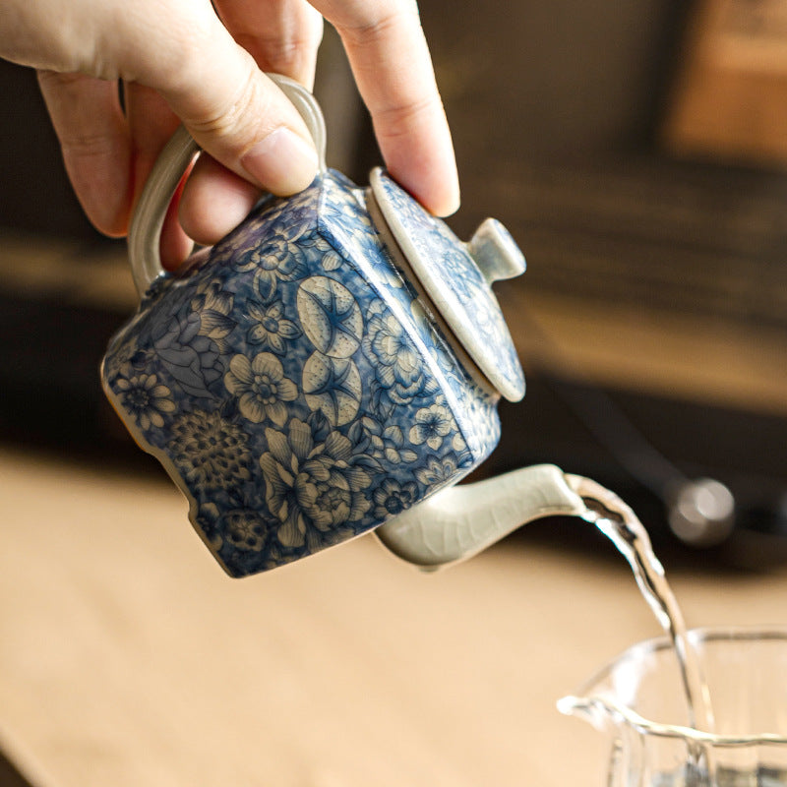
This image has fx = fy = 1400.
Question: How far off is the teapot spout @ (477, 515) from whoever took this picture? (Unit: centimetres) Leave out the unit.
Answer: 31.3

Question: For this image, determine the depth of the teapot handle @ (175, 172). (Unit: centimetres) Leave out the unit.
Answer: 31.5

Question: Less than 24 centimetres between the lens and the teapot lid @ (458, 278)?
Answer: No

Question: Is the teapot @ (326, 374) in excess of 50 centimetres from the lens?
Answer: No

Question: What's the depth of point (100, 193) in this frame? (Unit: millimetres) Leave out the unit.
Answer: 386

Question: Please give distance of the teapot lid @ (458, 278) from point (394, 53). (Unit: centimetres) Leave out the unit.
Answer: 6.5

